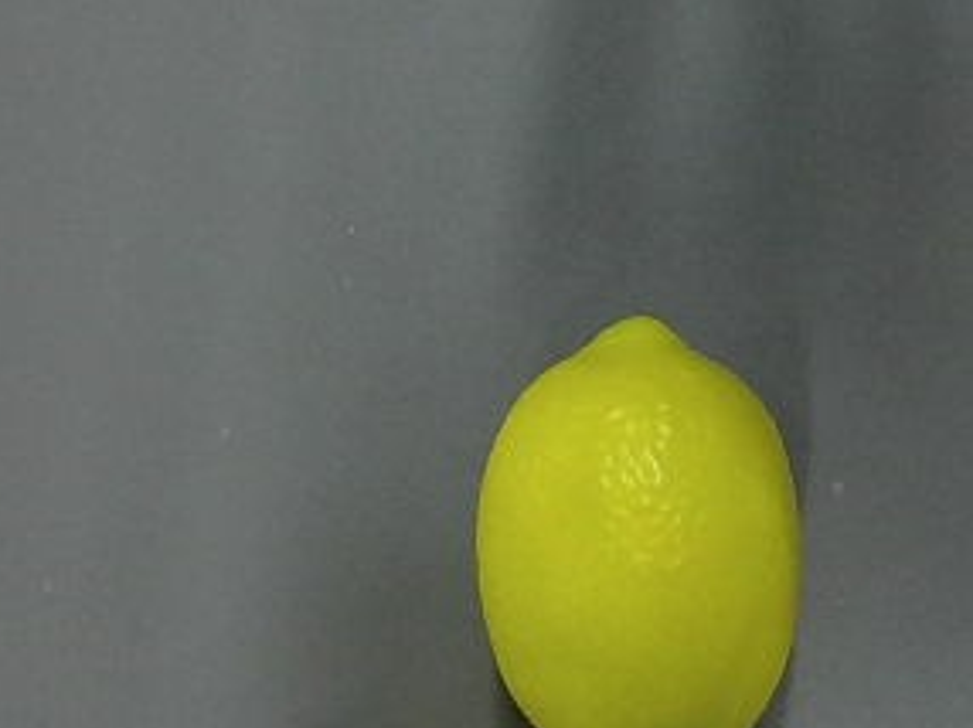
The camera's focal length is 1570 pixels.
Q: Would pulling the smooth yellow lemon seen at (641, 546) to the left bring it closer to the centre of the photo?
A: yes
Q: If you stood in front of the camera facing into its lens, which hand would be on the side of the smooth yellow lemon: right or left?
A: left
